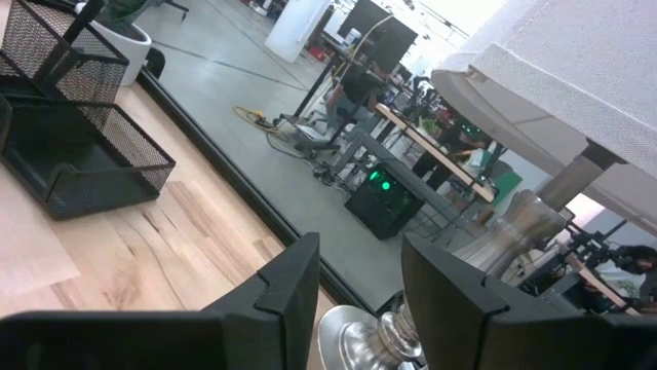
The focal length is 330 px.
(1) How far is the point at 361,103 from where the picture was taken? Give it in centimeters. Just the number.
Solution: 330.0
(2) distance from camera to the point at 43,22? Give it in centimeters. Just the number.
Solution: 30.8
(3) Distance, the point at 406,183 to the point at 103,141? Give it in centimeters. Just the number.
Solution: 247.0
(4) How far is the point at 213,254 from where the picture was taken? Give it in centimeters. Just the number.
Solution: 35.2
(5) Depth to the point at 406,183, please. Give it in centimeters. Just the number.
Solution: 268.3
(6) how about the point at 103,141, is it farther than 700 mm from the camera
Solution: No.
